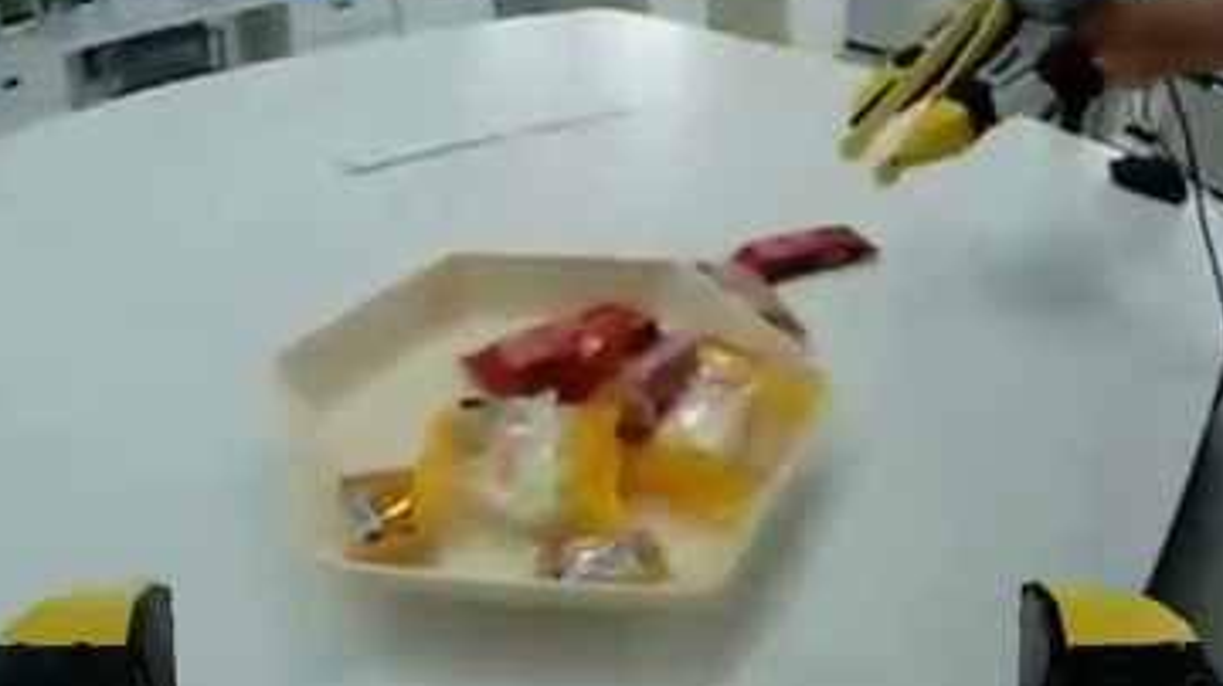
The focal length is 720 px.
[request] For a 80 millimeters opening, is the yellow packet at pixel 732,429 narrow enough?
[reply] Yes.
[request] How far is the red snack bar at pixel 776,259 from where the picture was taken in mm?
[reply] 400 millimeters.
